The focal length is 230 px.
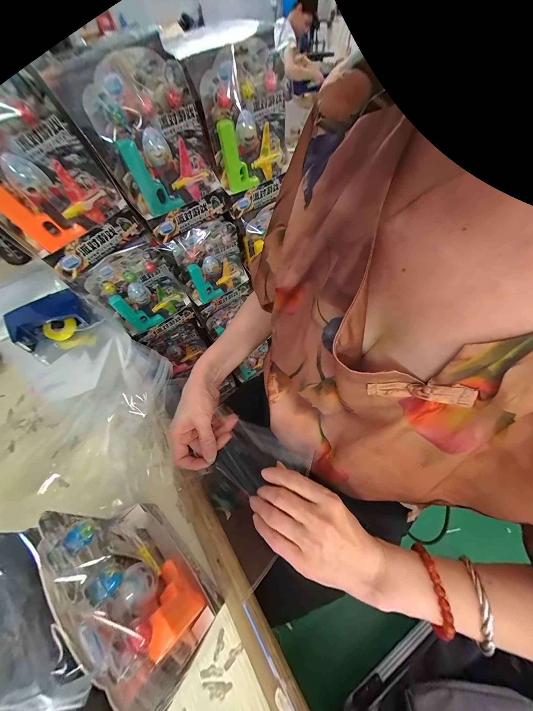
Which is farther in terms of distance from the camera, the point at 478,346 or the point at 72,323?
the point at 72,323

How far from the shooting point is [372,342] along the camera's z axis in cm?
18.9

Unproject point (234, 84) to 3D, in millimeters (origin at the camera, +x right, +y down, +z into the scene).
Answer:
(-47, -388, 336)

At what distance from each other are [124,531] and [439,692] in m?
0.898

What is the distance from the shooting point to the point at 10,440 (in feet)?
1.247

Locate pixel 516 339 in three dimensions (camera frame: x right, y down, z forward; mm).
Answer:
(127, -8, 118)

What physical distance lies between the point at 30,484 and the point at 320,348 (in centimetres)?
46.0

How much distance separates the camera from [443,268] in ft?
0.423

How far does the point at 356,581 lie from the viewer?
0.664 ft

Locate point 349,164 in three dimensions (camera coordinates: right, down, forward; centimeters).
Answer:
(5.6, -13.0, 16.0)

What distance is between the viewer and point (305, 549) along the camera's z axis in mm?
193

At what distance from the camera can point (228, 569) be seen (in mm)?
269

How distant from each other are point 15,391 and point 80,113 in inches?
18.21

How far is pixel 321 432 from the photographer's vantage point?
27.5 cm

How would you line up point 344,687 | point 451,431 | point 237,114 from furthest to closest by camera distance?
1. point 344,687
2. point 237,114
3. point 451,431

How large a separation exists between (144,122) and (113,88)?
3.9cm

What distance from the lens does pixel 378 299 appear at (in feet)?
0.554

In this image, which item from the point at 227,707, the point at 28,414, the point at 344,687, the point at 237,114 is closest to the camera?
the point at 227,707

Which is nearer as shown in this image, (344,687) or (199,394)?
(199,394)

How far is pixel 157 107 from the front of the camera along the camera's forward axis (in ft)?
1.033

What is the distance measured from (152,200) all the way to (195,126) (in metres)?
0.126

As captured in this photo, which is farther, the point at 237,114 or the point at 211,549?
the point at 237,114

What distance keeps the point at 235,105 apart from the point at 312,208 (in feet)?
1.058
